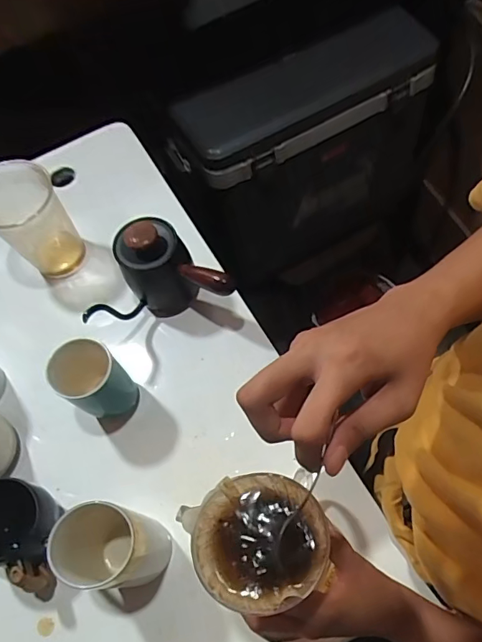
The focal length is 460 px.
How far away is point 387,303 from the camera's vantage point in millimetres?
299

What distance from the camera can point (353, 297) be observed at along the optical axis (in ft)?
4.542

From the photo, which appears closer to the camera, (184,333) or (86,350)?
(86,350)

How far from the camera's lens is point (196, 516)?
30.3cm

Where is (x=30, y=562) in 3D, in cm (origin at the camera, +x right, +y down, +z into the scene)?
(-19.8, 23.3, 43.0)

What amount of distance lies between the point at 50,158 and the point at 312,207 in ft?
1.717

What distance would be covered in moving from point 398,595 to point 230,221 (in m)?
0.794

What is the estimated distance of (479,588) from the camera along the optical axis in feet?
0.879

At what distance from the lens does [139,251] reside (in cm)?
53.9

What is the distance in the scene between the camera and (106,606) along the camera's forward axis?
0.432 metres

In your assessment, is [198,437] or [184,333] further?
[184,333]

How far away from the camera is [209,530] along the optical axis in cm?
30.8

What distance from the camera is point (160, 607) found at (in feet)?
1.394

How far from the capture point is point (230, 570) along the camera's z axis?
11.48 inches

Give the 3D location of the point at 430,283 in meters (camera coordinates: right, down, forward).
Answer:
(0.133, -0.023, 0.319)

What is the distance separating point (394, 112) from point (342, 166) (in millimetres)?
133

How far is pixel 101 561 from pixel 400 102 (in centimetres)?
94.9

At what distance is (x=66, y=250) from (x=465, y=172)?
1.032 metres

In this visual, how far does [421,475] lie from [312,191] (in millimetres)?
783

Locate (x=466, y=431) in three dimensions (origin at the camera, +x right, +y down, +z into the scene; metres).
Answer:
(0.162, 0.079, 0.302)
